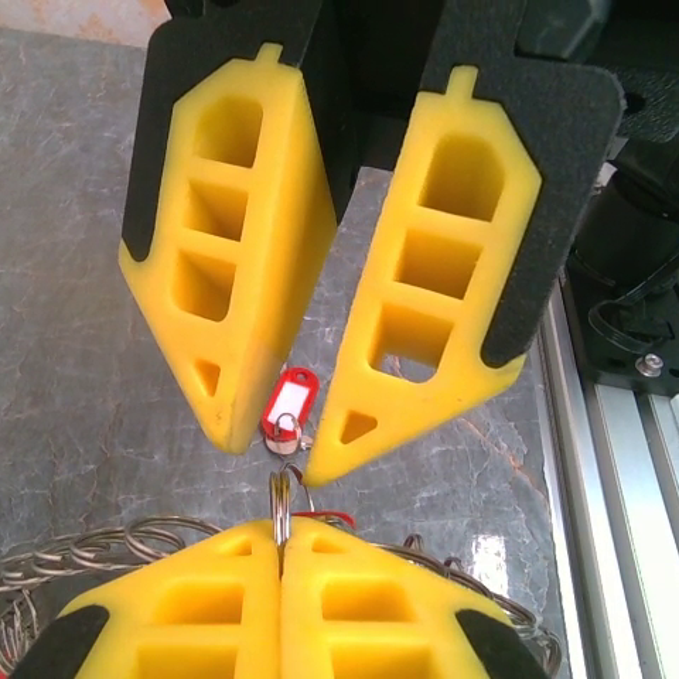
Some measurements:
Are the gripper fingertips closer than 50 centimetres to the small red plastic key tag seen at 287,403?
Yes
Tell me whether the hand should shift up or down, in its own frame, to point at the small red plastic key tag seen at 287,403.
Down
